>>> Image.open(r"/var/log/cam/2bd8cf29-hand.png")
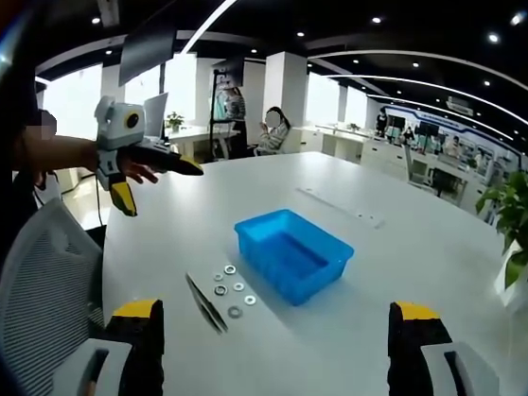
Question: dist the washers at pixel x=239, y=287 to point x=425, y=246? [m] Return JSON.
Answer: {"result_m": 0.434}

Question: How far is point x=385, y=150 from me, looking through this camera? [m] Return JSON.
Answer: {"result_m": 2.201}

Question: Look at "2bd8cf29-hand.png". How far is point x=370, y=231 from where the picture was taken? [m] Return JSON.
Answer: {"result_m": 0.420}

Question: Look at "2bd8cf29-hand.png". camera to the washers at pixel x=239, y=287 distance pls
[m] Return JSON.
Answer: {"result_m": 0.272}

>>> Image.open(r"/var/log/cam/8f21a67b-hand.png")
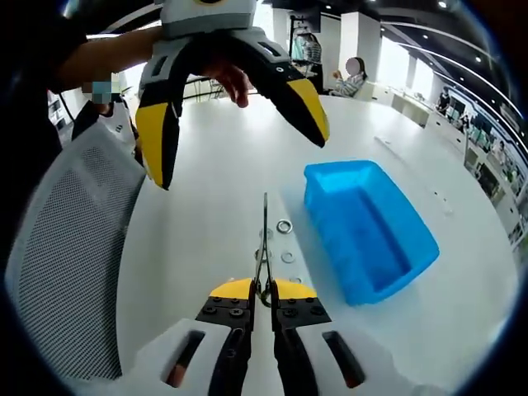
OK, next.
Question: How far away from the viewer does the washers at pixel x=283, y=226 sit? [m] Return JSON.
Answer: {"result_m": 0.209}

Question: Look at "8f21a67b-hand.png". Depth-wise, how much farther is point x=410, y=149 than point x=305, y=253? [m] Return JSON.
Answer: {"result_m": 0.196}

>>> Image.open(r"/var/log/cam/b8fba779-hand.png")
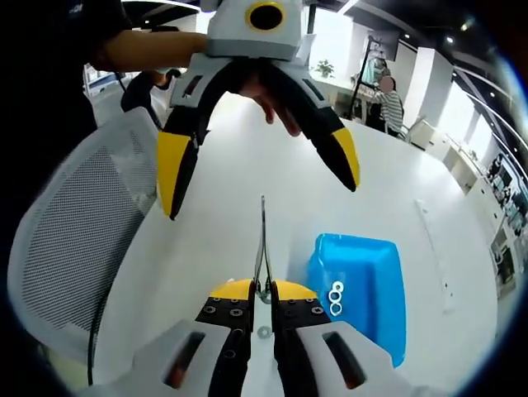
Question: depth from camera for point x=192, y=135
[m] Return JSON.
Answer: {"result_m": 0.094}

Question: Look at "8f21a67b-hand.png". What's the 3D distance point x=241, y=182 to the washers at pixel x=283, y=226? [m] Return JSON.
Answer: {"result_m": 0.099}

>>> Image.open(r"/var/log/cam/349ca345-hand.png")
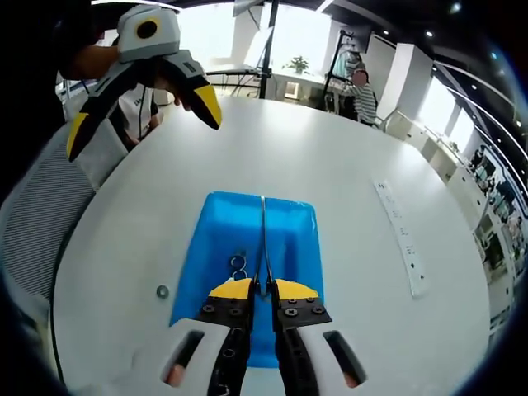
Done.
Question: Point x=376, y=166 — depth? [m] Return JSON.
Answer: {"result_m": 0.407}

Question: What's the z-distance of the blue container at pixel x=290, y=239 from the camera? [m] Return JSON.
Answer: {"result_m": 0.217}

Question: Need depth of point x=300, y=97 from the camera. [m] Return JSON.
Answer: {"result_m": 2.598}

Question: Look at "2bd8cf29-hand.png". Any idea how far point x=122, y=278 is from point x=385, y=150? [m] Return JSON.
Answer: {"result_m": 2.758}

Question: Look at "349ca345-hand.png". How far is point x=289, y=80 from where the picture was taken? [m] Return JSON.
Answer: {"result_m": 1.702}

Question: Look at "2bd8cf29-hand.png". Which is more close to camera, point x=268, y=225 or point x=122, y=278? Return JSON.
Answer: {"result": "point x=122, y=278"}

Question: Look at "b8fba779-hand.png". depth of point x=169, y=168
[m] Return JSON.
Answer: {"result_m": 0.088}

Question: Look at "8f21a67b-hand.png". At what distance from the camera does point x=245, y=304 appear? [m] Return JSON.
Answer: {"result_m": 0.074}

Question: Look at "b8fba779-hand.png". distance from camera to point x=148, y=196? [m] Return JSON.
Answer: {"result_m": 0.280}

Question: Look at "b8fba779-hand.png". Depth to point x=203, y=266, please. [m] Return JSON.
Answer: {"result_m": 0.204}

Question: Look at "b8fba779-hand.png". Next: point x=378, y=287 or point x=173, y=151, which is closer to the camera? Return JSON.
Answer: {"result": "point x=173, y=151"}

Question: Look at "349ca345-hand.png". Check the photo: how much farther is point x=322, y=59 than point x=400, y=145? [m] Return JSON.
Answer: {"result_m": 1.812}

